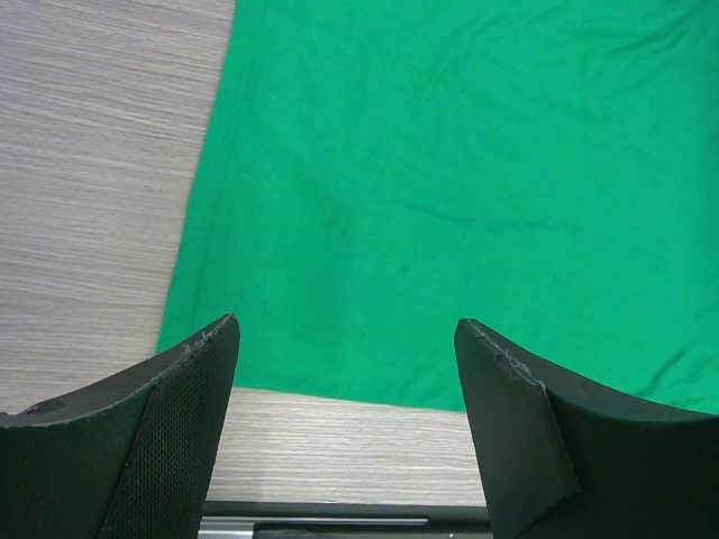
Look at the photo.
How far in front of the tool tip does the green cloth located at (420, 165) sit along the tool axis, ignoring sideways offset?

I'd say 20.8 cm.

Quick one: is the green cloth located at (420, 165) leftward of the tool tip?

no

